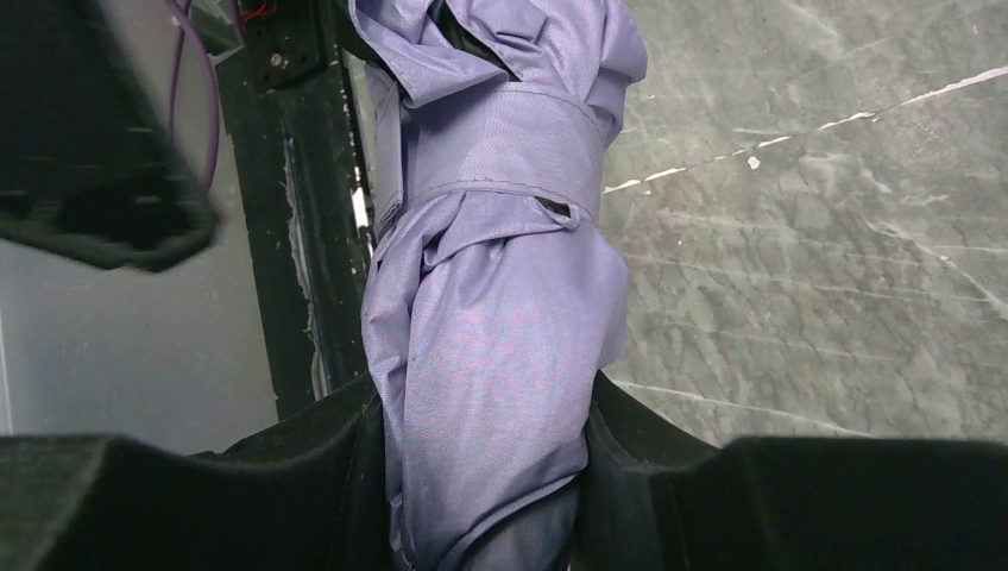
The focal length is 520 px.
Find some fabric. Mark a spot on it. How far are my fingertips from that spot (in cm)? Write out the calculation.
Where the fingertips would meet: pixel (493, 348), depth ≈ 14.9 cm
Fabric: pixel (495, 296), depth ≈ 9.2 cm
Ahead = object depth - fingertip depth = 9.2 - 14.9 = -5.7 cm
Right of the fingertips ≈ 0.3 cm
Down from the fingertips ≈ -1.6 cm
Straight-line distance = √(ahead² + right² + down²) = √((-5.7)² + 0.3² + (-1.6)²) = 5.9 cm
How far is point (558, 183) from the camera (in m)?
0.11
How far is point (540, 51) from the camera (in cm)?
11.9
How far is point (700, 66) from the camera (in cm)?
30.8
